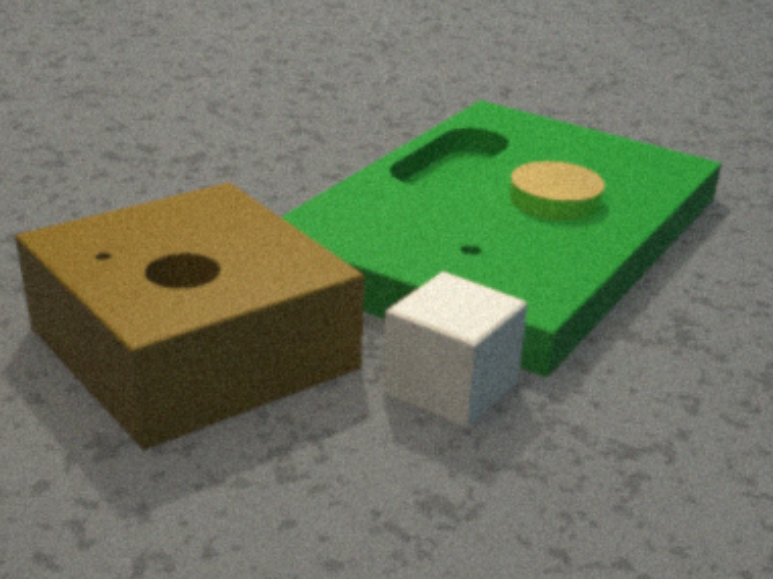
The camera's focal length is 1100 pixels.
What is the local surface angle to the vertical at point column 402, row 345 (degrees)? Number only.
0
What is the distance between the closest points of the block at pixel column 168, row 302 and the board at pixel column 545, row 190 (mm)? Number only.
5
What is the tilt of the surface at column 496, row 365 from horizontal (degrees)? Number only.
90
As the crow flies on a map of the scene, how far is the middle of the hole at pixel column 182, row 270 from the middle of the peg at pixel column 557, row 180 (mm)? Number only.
156
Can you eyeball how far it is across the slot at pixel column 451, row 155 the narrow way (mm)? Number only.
29
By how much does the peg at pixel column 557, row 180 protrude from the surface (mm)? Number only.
8
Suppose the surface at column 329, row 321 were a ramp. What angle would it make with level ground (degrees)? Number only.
90
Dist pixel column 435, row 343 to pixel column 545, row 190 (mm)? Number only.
117
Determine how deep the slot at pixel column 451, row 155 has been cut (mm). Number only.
11
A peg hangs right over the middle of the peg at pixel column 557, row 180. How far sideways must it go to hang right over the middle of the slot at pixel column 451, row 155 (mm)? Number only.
54
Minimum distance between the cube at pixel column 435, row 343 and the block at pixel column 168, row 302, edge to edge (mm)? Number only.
13
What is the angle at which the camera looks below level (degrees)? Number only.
29
